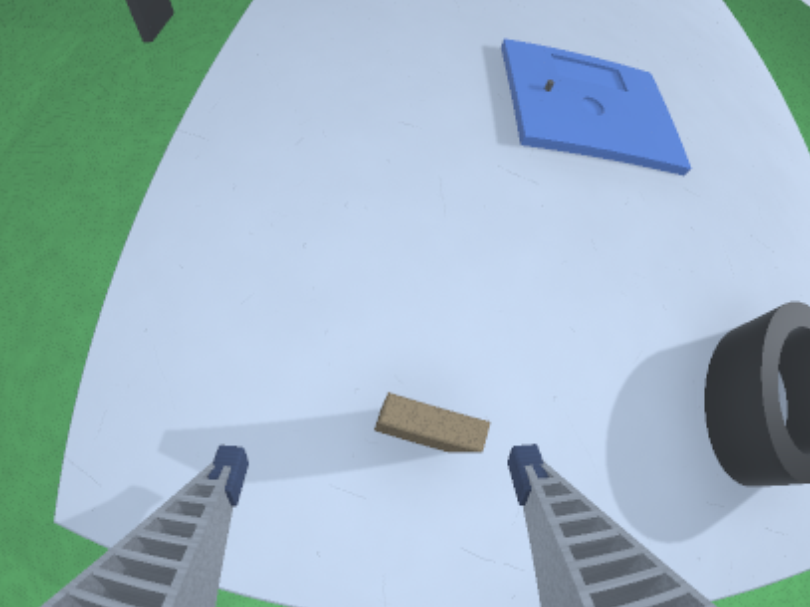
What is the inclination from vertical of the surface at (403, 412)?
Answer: 90°
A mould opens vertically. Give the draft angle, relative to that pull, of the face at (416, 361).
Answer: 90°
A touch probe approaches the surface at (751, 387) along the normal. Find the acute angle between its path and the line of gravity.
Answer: 89°
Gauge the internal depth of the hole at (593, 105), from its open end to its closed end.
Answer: 0.3 centimetres
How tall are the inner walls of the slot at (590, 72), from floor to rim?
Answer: 0.4 centimetres
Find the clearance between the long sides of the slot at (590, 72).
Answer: 2.7 centimetres
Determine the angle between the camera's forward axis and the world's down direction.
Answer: 20°
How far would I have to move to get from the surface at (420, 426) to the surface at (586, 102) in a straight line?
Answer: 26.1 centimetres
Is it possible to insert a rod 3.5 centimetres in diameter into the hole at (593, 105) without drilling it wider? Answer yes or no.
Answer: no
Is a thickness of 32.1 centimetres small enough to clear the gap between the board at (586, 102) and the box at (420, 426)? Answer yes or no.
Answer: no
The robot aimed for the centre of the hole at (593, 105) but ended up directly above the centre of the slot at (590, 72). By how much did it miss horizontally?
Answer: 4.1 centimetres
